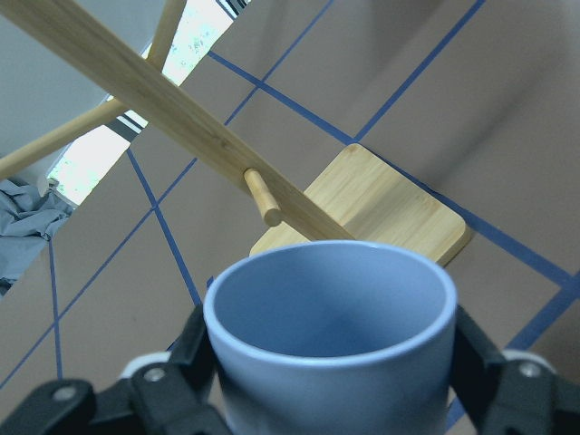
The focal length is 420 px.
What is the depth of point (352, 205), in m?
0.377
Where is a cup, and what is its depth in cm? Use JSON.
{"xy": [331, 333], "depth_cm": 17.2}
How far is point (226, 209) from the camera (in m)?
0.513
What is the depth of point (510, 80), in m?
0.353
